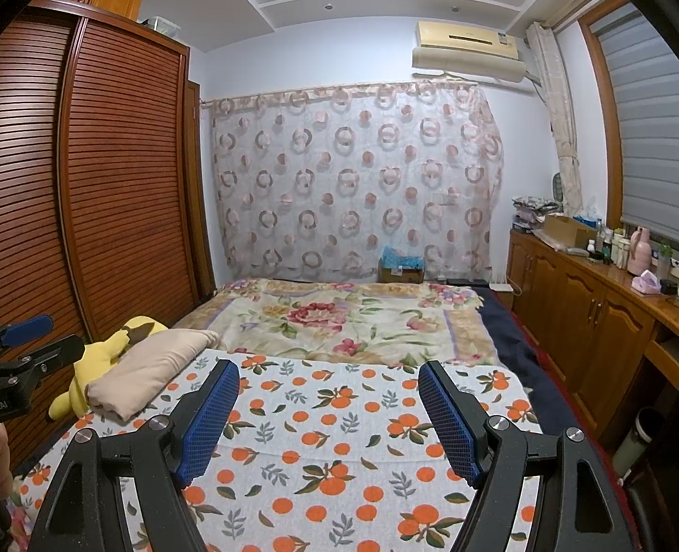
The point at 153,182 appears at a camera distance of 1.0 meters.
In this photo, of the point at 439,392 and the point at 173,227, the one closer to the camera is the point at 439,392.
In camera coordinates, the point at 124,395 has a depth of 0.3 meters.
The straight-line distance between the point at 124,395 and the point at 270,195 is 2.0 meters.
The estimated depth of the point at 270,195 from the camera is 2.1 meters.
